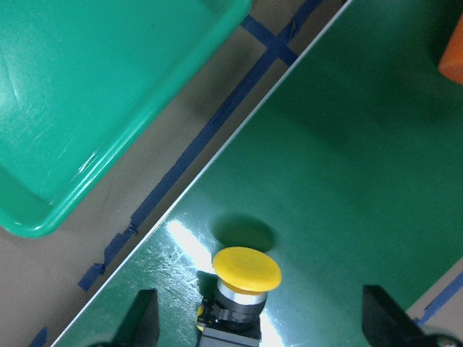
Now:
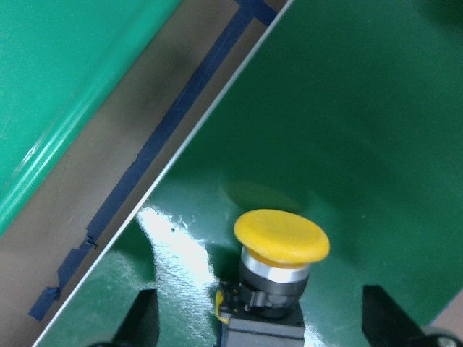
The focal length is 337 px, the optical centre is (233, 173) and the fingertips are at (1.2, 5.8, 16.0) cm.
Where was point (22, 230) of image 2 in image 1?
[80, 215]
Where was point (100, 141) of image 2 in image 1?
[149, 148]
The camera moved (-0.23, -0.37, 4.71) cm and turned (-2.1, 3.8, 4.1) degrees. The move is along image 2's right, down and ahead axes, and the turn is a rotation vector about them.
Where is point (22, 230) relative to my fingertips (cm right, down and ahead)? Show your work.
Match in image 1: (80, 215)
Lens distortion: small
With the camera's turn undone = (80, 215) rotated by (2.1, -3.8, -4.1) degrees = (56, 216)
Disparity in x = 56 - 22 = 34 px
Pixels from centre = 56 - 233 = -177 px
Depth = (focal length × move right - pixels from centre × move ahead) / disparity = (337 × (-0.23) - (-177) × 4.71) / 34 = (-77.51 - (-833.67)) / 34 = 756.16 / 34 = 22.2 cm
Right of the camera = (x - centre x) × depth / focal length = (22 - 233) × 22.2 / 337 = -13.9 cm
Down from the camera = (y - centre y) × depth / focal length = (230 - 173) × 22.2 / 337 = 3.8 cm
From the fingertips = (right, down, depth) - fingertips = (-13.9, 3.8, 22.2) - (1.2, 5.8, 16.0) = (-15.1, -2.0, 6.2) cm
If I closed now, would that point be between the fingertips? no
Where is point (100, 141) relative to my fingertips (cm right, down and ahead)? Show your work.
Match in image 1: (149, 148)
Lens distortion: small
With the camera's turn undone = (149, 148) rotated by (2.1, -3.8, -4.1) degrees = (122, 142)
Disparity in x = 122 - 100 = 22 px
Pixels from centre = 122 - 233 = -111 px
Depth = (focal length × move right - pixels from centre × move ahead) / disparity = (337 × (-0.23) - (-111) × 4.71) / 22 = (-77.51 - (-522.81)) / 22 = 445.3 / 22 = 20.2 cm
Right of the camera = (x - centre x) × depth / focal length = (100 - 233) × 20.2 / 337 = -8.0 cm
Down from the camera = (y - centre y) × depth / focal length = (141 - 173) × 20.2 / 337 = -1.9 cm
From the fingertips = (right, down, depth) - fingertips = (-8.0, -1.9, 20.2) - (1.2, 5.8, 16.0) = (-9.2, -7.7, 4.2) cm
If I closed now, would that point be between the fingertips? no
